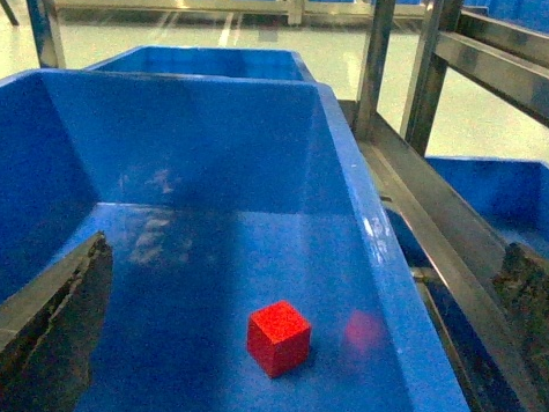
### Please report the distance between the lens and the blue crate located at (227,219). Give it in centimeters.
Roughly 57 cm.

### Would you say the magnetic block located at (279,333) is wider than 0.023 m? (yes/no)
Yes

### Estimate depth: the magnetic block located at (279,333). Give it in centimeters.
35 cm.

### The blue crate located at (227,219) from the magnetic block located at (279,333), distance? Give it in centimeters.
Just about 24 cm.

